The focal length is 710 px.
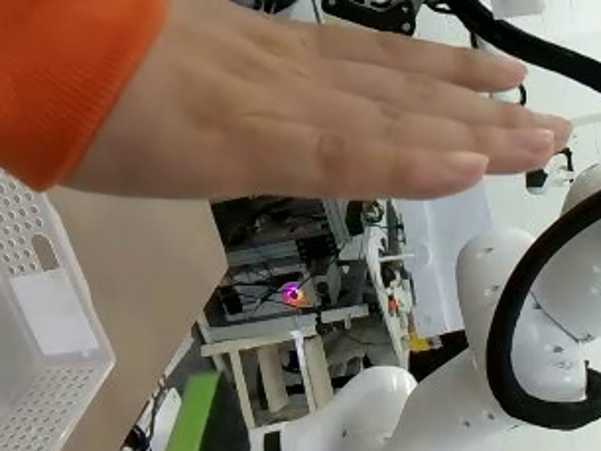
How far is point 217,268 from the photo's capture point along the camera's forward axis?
1079mm

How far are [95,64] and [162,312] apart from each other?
735mm

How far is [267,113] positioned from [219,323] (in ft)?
9.34

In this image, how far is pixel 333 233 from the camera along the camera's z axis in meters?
2.71

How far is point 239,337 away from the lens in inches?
113.60

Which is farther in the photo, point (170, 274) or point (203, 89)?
point (170, 274)

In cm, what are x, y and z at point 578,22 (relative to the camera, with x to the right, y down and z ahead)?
(147.1, -107.5, 350.1)

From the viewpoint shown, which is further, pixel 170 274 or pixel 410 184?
pixel 170 274

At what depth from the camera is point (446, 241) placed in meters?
2.48

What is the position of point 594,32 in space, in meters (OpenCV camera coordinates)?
(1.562, -1.025, 3.502)

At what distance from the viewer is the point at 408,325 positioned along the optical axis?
2669 millimetres

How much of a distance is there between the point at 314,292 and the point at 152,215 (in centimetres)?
205.3

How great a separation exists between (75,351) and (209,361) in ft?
7.97

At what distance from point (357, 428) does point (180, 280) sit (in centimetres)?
30.5

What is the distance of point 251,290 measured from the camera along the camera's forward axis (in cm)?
301.2

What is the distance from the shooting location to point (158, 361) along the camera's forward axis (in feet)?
2.77

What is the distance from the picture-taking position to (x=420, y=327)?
262.1 centimetres

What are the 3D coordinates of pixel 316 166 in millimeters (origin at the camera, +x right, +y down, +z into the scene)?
(4, -17, 204)

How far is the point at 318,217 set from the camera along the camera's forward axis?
113.42 inches

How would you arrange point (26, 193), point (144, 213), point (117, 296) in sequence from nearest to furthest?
point (26, 193)
point (117, 296)
point (144, 213)

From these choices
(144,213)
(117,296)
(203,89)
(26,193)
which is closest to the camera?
(203,89)
